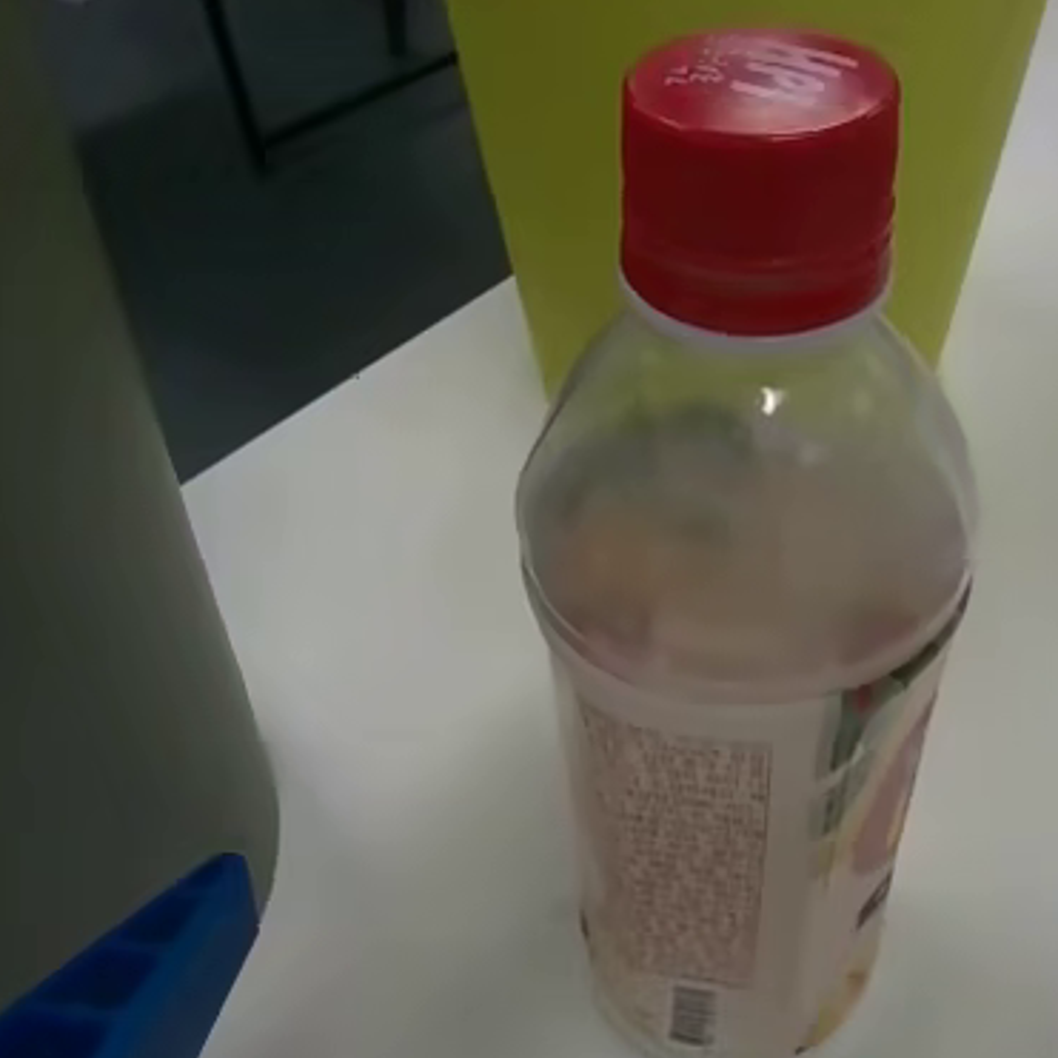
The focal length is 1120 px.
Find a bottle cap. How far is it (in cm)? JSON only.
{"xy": [734, 181], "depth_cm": 11.4}
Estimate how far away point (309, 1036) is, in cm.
25.9
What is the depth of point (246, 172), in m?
2.003
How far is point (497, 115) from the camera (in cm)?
32.5
